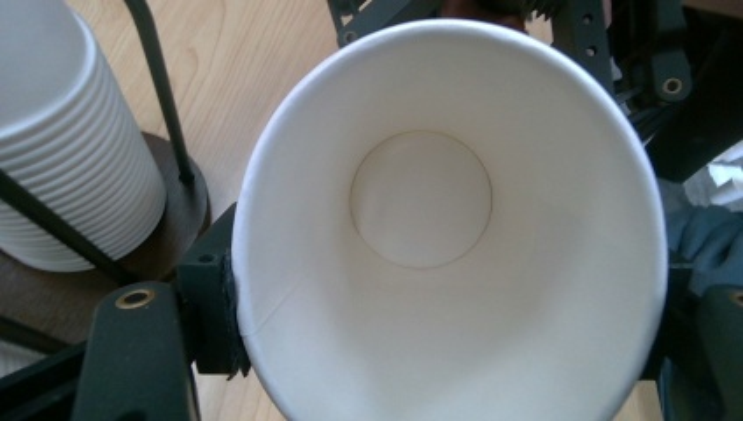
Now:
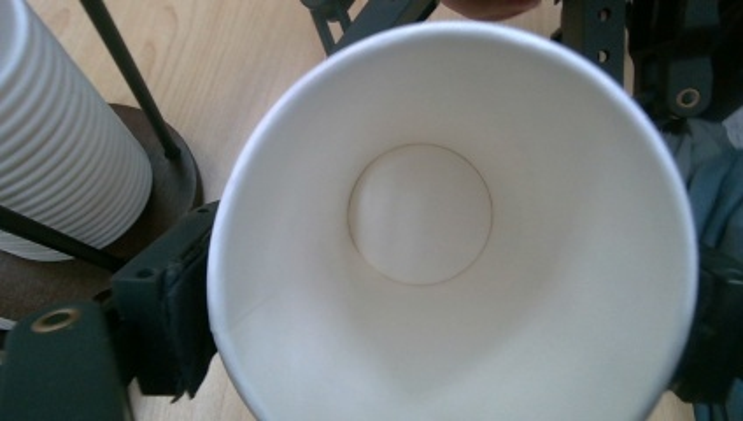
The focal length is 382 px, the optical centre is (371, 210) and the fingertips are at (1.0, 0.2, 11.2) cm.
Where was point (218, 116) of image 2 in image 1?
[229, 147]
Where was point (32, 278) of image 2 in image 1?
[40, 287]
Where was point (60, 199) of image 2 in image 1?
[91, 207]
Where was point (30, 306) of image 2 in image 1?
[36, 314]
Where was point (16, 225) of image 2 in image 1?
[57, 226]
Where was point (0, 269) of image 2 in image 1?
[9, 277]
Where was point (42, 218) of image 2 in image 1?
[76, 223]
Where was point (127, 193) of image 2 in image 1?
[145, 209]
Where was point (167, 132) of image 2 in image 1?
[186, 156]
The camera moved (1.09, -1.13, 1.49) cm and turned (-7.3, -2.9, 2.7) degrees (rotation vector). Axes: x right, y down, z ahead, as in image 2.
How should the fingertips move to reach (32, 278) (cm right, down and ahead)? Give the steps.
Same point in image 1: (40, 287)
Lens distortion: small
Without the rotation = (40, 287) rotated by (7.3, 2.9, -2.7) degrees = (81, 249)
Parallax in x = 81 - 32 = 49 px
Pixels from centre = 81 - 371 = -290 px
Depth = (focal length * move right - pixels from centre * move ahead) / parallax = (382 * 1.09 - (-290) * 1.49) / 49 = (416.38 - (-432.1)) / 49 = 848.48 / 49 = 17.3 cm
Right of the camera: about -15.6 cm
Down from the camera: about 3.1 cm
From the fingertips = (right, down, depth) - fingertips = (-15.6, 3.1, 17.3) - (1.0, 0.2, 11.2) = (-16.6, 2.9, 6.1) cm
Is that point where the fingertips would close? no
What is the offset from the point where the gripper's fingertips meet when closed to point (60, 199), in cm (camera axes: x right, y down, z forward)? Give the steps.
Same point in image 1: (91, 207)
Lens distortion: small
Without the rotation = (91, 207) rotated by (7.3, 2.9, -2.7) degrees = (117, 171)
Parallax in x = 117 - 60 = 57 px
Pixels from centre = 117 - 371 = -254 px
Depth = (focal length * move right - pixels from centre * move ahead) / parallax = (382 * 1.09 - (-254) * 1.49) / 57 = (416.38 - (-378.46)) / 57 = 794.84 / 57 = 13.9 cm
Right of the camera: about -11.5 cm
Down from the camera: about -0.4 cm
From the fingertips = (right, down, depth) - fingertips = (-11.5, -0.4, 13.9) - (1.0, 0.2, 11.2) = (-12.5, -0.6, 2.7) cm
Is that point where the fingertips would close? no
